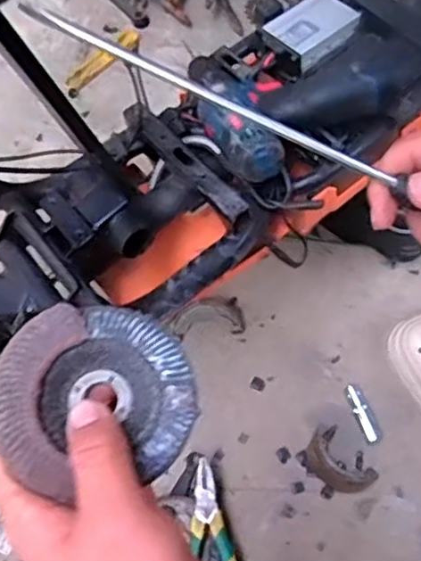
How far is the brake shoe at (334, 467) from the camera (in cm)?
84.3
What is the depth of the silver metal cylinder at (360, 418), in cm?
86.9
